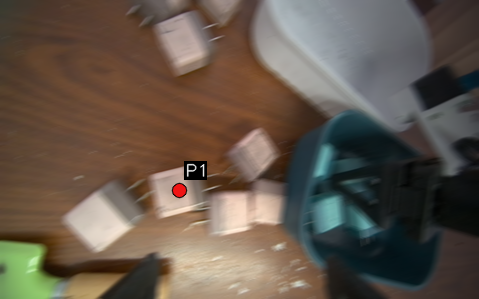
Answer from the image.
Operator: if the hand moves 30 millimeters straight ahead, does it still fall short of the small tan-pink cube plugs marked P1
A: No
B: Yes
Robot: B
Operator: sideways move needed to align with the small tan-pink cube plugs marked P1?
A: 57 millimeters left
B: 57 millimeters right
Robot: A
